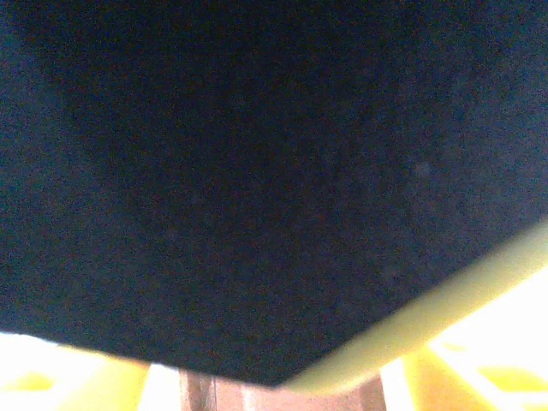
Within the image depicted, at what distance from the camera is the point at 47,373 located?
71mm

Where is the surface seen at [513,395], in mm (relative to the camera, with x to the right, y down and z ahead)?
(42, 33, 59)

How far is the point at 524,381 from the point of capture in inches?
2.70

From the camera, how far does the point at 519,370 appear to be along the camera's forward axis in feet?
0.23

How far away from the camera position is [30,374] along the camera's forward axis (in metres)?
0.07

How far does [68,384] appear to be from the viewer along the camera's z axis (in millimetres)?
63

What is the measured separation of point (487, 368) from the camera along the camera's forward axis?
0.228 ft

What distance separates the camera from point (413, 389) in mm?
87

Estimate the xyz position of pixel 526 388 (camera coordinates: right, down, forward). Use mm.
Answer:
(48, 34, 64)

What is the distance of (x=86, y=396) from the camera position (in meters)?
0.07
